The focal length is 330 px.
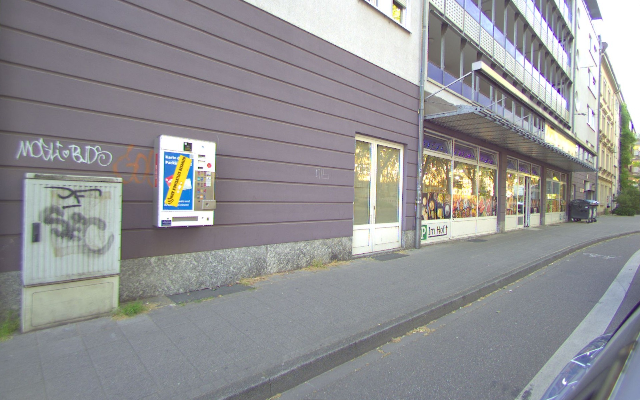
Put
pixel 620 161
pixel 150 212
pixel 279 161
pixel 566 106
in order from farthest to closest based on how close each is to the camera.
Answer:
pixel 620 161, pixel 566 106, pixel 279 161, pixel 150 212

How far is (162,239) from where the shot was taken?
406 cm

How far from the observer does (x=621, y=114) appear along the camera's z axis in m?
41.0

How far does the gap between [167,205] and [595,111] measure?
34946 millimetres

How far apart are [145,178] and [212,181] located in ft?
2.47

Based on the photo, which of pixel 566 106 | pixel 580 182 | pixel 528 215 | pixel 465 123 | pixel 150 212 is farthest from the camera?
pixel 580 182

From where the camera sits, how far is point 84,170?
3.51 metres

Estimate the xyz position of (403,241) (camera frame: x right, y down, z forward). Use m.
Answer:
(2.12, 1.04, 7.96)

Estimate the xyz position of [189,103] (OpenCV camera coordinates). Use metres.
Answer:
(-1.63, -1.15, 4.26)

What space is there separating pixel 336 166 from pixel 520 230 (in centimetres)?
1051

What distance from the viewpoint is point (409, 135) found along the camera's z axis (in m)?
7.87

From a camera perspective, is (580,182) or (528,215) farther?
(580,182)

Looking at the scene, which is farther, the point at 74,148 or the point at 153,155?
the point at 153,155

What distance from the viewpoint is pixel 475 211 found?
36.1 ft

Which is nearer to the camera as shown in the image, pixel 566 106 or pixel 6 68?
pixel 6 68

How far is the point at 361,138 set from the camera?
22.4 feet

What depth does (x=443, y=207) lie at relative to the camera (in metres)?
9.40

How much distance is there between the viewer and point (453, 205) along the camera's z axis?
9864mm

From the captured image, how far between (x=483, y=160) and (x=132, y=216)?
13618mm

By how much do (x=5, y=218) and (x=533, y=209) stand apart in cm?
1829

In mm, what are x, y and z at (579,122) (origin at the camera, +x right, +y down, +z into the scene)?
(17949, -4821, 22535)

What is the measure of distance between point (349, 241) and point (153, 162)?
3806 millimetres

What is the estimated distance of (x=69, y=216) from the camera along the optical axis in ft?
10.3
